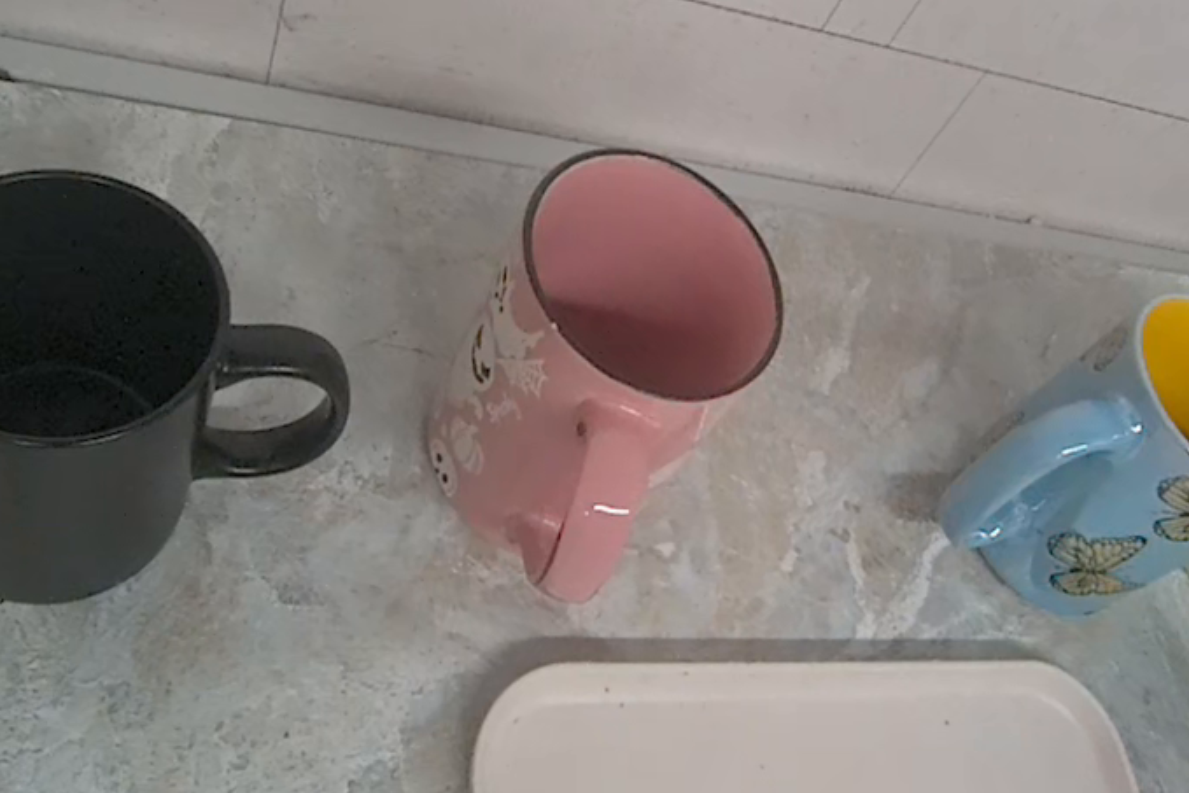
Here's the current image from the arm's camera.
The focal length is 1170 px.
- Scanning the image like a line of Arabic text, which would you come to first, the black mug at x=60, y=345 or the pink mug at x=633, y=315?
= the pink mug
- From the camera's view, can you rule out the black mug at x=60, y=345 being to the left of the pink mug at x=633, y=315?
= no
